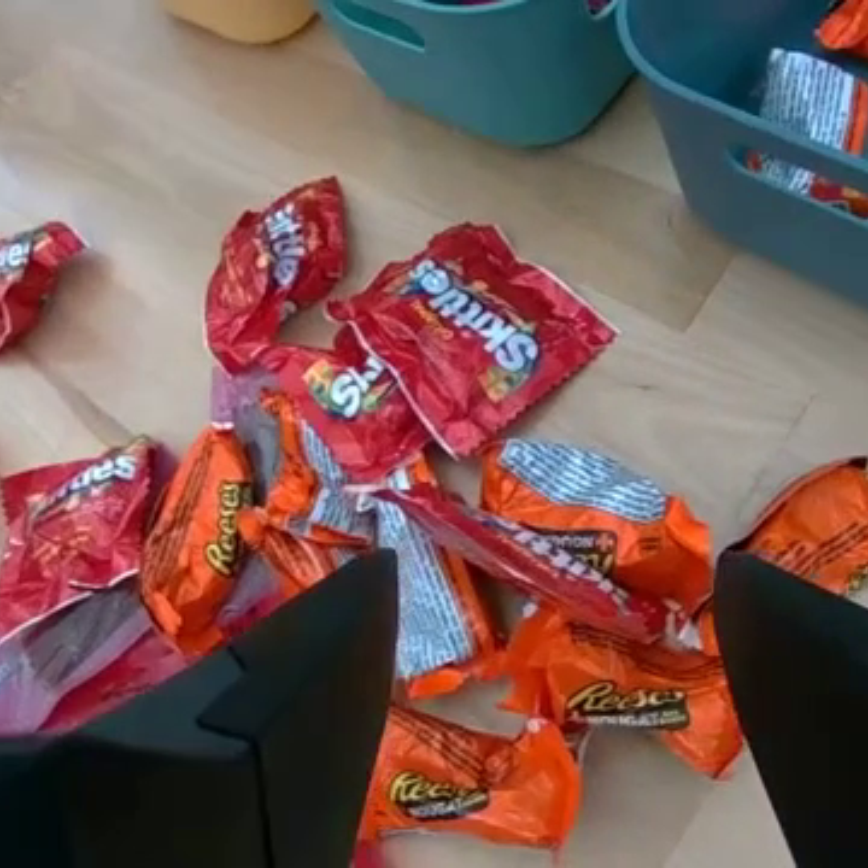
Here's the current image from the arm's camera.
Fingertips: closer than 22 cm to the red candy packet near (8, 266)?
No

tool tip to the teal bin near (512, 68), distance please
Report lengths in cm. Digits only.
20

